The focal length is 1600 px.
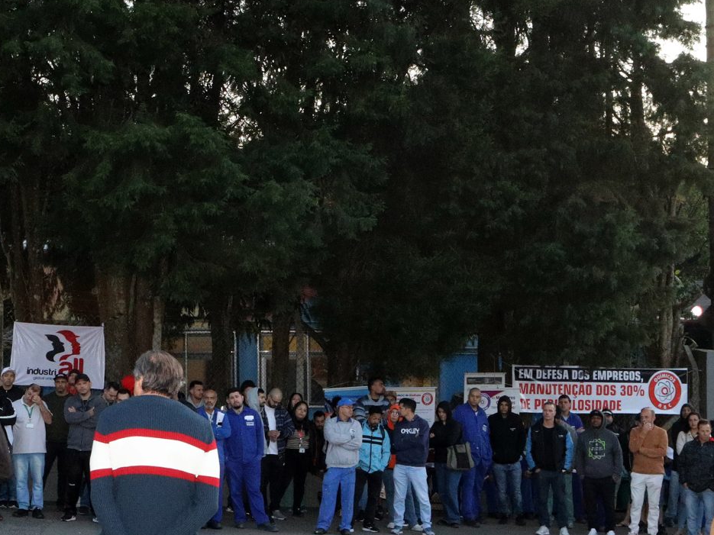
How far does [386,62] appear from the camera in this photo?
21.5m

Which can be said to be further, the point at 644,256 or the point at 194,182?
the point at 644,256

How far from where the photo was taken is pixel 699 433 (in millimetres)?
19417

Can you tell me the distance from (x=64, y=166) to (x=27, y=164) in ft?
1.64

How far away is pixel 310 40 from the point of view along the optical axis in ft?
73.1

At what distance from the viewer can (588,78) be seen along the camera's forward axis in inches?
914

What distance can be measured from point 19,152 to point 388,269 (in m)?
5.66

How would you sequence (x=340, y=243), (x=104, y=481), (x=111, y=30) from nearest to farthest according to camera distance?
(x=104, y=481), (x=111, y=30), (x=340, y=243)

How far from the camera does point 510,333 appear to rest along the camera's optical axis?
2446cm

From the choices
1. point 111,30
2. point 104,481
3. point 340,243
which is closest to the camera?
point 104,481

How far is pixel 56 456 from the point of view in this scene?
19376mm

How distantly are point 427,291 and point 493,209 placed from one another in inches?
59.3

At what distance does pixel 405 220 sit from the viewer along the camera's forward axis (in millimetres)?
23261

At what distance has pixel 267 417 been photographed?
1964 cm

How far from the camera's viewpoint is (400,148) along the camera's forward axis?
75.6ft

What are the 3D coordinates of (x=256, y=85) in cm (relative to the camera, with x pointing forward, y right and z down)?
(2132, -134, -242)

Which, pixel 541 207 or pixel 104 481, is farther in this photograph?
pixel 541 207

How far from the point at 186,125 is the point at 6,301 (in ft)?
27.1

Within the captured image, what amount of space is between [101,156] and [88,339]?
277cm

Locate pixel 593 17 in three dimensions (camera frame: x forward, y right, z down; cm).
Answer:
(2326, 333, -356)

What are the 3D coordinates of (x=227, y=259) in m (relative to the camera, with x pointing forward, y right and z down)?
(20.46, -1.67, -0.10)

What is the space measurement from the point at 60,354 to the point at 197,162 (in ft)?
10.8

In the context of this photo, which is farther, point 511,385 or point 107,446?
point 511,385
